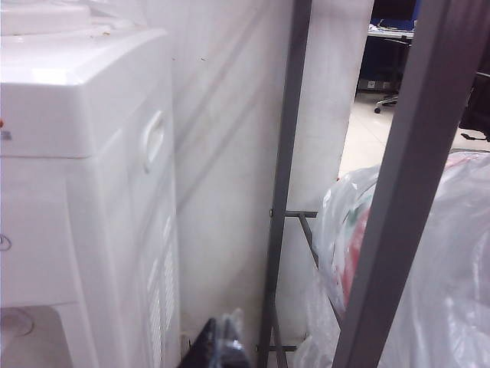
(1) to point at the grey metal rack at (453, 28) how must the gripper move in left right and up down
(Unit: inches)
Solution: 3.2 inches to the right, then 2.5 inches up.
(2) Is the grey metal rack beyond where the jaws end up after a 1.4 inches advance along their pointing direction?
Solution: Yes.
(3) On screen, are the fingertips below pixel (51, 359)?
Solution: No.
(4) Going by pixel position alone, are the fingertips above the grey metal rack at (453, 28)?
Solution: No.
